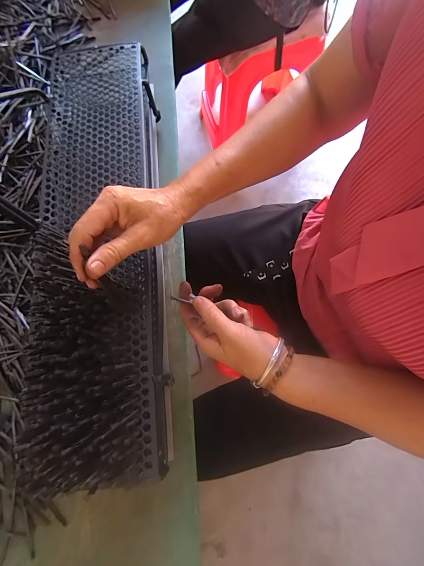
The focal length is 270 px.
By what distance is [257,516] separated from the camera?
0.843 metres

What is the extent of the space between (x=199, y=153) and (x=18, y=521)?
124.9cm

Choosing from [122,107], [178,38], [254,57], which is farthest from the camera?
[254,57]

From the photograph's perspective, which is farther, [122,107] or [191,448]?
[122,107]

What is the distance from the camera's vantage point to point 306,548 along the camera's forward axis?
0.820 metres

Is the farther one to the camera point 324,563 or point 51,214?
point 324,563

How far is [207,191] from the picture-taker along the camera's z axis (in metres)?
0.285

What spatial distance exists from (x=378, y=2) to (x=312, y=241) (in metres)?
0.239

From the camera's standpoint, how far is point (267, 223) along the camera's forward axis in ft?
1.495

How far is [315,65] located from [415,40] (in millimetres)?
124

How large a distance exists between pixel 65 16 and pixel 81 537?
3.013 ft

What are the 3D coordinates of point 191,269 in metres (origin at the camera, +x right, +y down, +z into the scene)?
(-0.036, -0.023, 0.456)

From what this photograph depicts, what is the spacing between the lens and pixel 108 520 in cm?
33.3

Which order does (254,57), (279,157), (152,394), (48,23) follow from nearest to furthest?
(152,394), (279,157), (48,23), (254,57)

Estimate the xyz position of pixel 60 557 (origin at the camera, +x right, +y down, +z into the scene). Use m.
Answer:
(-0.183, 0.332, 0.325)

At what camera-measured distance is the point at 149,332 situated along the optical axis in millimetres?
311

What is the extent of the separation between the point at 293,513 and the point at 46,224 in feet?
3.439

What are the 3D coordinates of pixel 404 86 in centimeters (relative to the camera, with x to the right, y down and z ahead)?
(13.9, -14.2, 19.3)

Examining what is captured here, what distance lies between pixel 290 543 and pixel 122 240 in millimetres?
1076

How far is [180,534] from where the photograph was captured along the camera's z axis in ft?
1.053

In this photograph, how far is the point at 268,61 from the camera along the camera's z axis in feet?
2.555

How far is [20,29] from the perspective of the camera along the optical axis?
20.46 inches

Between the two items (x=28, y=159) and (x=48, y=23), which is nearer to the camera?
(x=28, y=159)
